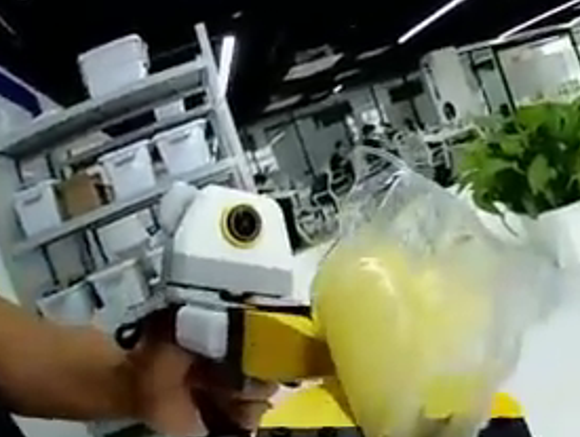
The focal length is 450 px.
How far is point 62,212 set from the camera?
88.87 inches

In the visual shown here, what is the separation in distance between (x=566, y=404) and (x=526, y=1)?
5.554 meters

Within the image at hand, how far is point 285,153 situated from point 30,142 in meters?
3.395

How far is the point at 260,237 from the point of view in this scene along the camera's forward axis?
270mm

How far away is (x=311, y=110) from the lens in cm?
534.1

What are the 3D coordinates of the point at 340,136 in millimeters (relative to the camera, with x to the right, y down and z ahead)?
(609, -1007, 5360)

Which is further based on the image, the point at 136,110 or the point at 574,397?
the point at 136,110

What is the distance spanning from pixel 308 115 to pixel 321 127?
222mm

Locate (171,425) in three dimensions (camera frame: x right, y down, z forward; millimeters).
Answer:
(-85, 137, 269)

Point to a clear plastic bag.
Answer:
(414, 338)

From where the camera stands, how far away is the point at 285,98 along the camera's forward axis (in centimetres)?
532.1

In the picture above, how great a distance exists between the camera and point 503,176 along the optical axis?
2.352 ft

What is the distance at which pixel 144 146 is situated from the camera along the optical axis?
2.281 meters

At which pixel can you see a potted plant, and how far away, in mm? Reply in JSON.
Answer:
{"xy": [553, 165], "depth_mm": 643}

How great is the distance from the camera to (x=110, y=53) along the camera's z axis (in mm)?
2367

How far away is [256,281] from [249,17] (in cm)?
444.1

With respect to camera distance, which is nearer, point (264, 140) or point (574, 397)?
point (574, 397)

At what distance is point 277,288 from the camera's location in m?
0.269

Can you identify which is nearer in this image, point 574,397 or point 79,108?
point 574,397
